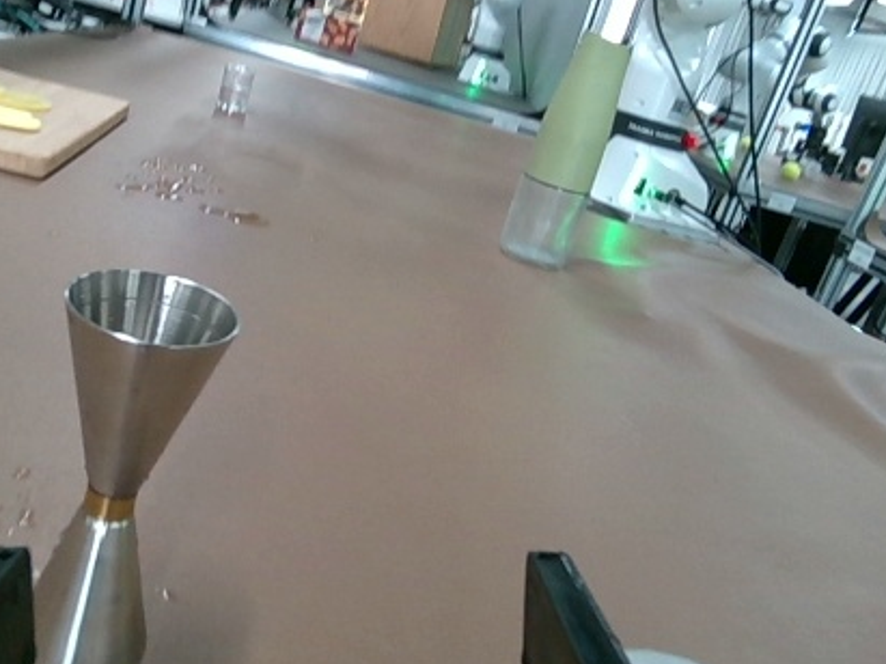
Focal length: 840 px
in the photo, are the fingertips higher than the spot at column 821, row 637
yes
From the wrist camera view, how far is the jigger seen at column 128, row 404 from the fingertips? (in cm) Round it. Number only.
7
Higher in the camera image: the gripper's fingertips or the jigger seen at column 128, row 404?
the jigger seen at column 128, row 404
